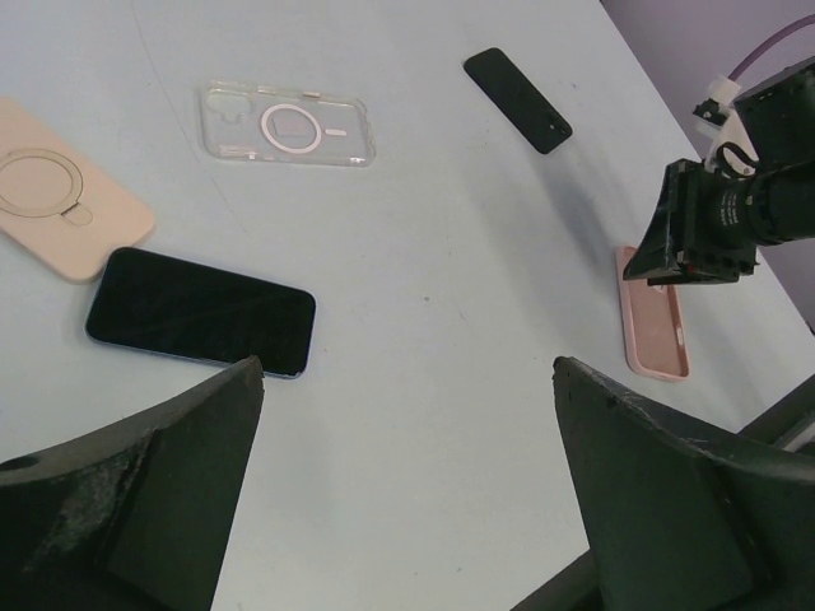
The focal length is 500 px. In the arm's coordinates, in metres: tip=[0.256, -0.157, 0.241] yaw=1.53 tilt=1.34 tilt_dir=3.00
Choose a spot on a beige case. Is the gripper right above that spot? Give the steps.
Beige case: at (64, 209)
Where the gripper would land: (286, 467)
Gap right in the picture ≈ -0.173 m
Gap up in the picture ≈ 0.165 m
Picture right, in the arm's axes = (cos(yaw), sin(yaw)) = (cos(1.53), sin(1.53)) = (0.041, 0.999)
Picture up, in the arm's axes = (-sin(yaw), cos(yaw)) = (-0.999, 0.041)
Move = gap right · picture right + gap up · picture up = -0.173 · (0.041, 0.999) + 0.165 · (-0.999, 0.041) = (-0.172, -0.166) m
New position = tip + move = (0.256, -0.157) + (-0.172, -0.166) = (0.084, -0.323) m
Length of the move = √((-0.172)² + (-0.166)²) = 0.239 m
Lined up (within 0.02 m)? 0.239 ≥ 0.02, so no
